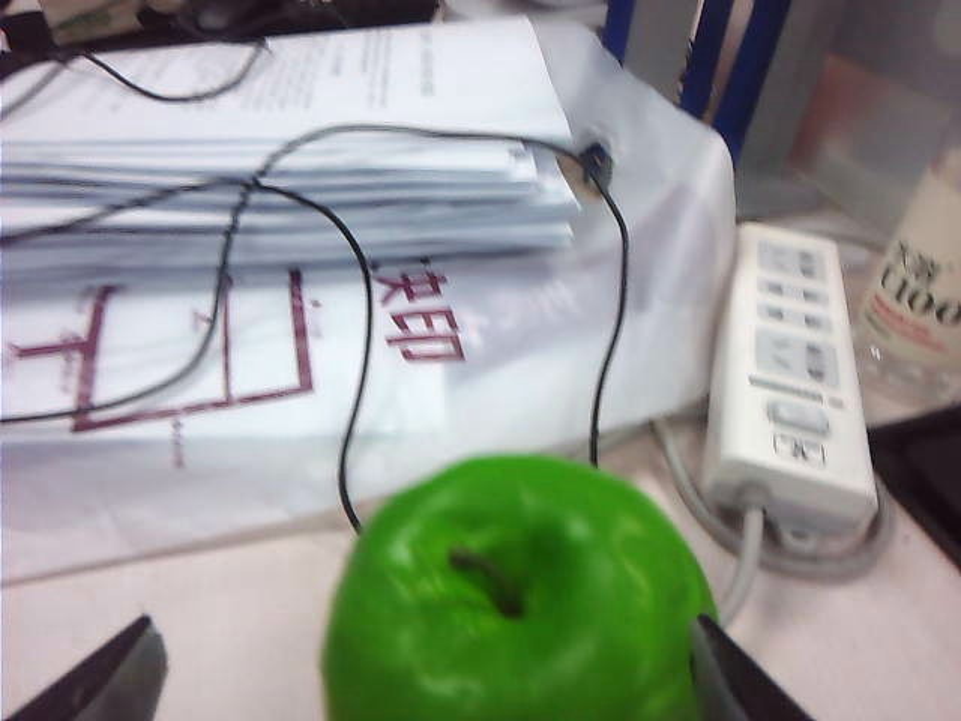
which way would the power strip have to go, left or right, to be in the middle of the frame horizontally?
left
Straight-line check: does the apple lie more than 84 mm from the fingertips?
no
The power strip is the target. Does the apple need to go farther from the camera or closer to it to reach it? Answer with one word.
farther
